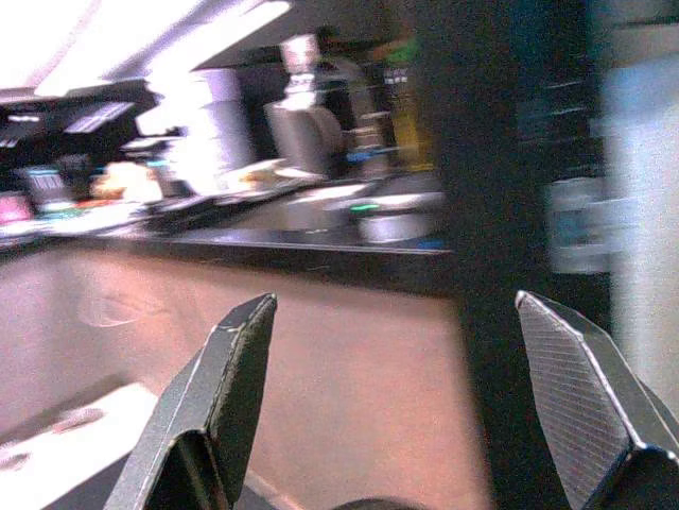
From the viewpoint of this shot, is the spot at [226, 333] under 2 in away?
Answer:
no
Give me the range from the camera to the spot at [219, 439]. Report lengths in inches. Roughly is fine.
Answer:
3 in.
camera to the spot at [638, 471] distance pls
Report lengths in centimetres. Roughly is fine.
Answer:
Close to 6 cm.
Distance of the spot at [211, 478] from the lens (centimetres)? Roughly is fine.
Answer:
Estimated at 7 cm.
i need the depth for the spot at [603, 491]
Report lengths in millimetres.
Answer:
Estimated at 71 mm.
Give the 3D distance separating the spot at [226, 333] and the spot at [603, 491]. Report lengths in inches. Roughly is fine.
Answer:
~3 in
